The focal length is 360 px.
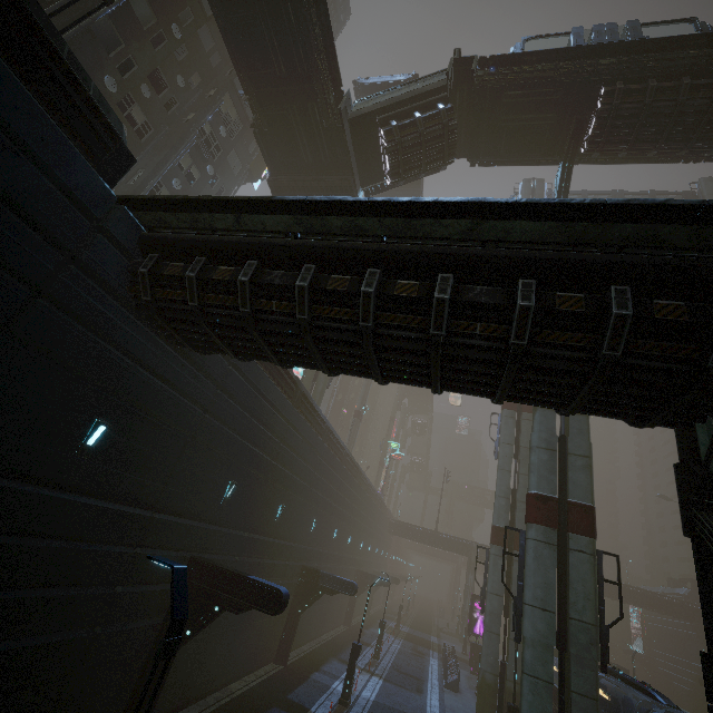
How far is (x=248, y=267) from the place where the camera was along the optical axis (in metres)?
7.43

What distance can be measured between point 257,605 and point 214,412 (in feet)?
20.2

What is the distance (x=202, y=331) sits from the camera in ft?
29.2

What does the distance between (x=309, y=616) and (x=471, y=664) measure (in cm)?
1766

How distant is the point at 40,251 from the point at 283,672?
22731mm

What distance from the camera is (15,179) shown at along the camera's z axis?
6.26 meters

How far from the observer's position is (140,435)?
9758mm

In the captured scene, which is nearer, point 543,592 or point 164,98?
point 543,592

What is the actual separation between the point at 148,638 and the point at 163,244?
38.0 ft

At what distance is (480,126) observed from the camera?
2055 cm

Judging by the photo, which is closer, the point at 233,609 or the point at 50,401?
the point at 50,401

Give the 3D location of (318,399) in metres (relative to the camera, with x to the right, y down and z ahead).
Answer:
(-3.14, 3.50, 29.12)

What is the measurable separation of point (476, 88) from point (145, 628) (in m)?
27.1

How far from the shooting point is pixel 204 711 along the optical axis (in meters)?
13.3

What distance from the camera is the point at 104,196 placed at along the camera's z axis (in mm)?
7742

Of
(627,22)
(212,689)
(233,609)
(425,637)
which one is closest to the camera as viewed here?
(233,609)

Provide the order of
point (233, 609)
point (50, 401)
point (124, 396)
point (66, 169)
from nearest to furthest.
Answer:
1. point (66, 169)
2. point (50, 401)
3. point (124, 396)
4. point (233, 609)

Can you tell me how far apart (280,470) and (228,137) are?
22674mm

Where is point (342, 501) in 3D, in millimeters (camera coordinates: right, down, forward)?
(-1127, 11763, 28844)

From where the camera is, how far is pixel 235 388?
43.2 ft

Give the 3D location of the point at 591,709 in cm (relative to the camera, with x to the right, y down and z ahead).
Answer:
(679, 1022, 1033)

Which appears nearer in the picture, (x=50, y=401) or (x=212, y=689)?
(x=50, y=401)

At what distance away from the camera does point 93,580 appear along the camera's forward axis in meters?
8.77
